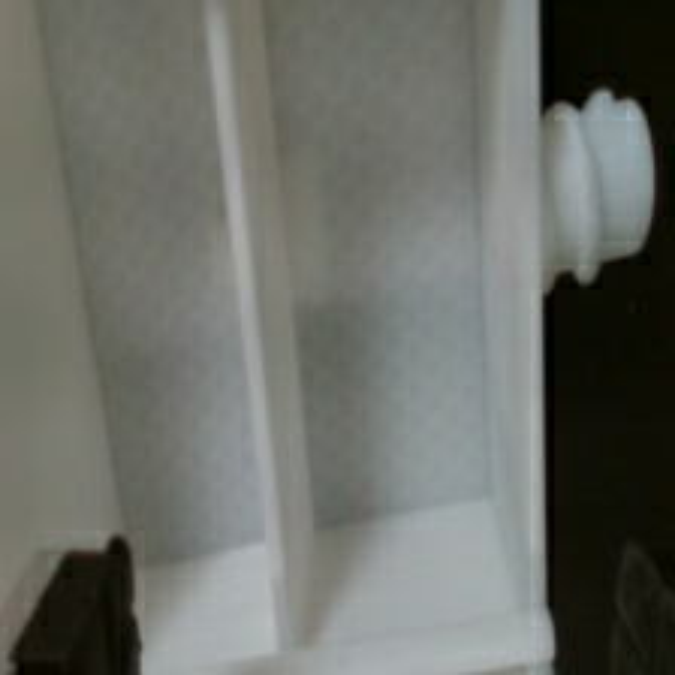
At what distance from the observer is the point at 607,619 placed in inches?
6.46

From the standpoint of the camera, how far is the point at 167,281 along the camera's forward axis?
0.152 m

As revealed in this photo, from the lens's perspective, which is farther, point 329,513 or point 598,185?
point 329,513

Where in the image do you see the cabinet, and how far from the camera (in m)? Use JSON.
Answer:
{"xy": [363, 272], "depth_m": 0.147}

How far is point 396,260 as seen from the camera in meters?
0.146

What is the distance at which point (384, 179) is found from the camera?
14.2 cm

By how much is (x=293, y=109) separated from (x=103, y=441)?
0.288 feet

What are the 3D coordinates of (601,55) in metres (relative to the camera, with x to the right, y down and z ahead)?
(0.073, -0.044, 0.136)

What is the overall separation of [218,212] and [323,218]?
33 mm

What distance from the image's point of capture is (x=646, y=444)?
0.154 metres

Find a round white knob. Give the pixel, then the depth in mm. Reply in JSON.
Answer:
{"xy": [604, 182], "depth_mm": 104}

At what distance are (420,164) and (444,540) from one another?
0.216ft

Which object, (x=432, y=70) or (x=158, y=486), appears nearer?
(x=432, y=70)

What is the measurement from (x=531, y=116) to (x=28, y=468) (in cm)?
13.0

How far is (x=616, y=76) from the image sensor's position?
0.136m

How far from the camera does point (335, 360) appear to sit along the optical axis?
5.99 inches

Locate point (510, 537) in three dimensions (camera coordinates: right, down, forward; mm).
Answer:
(47, 32, 133)

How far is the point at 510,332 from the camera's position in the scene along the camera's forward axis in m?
0.121

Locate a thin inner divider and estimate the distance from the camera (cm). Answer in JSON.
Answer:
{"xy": [266, 302], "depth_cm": 11.9}
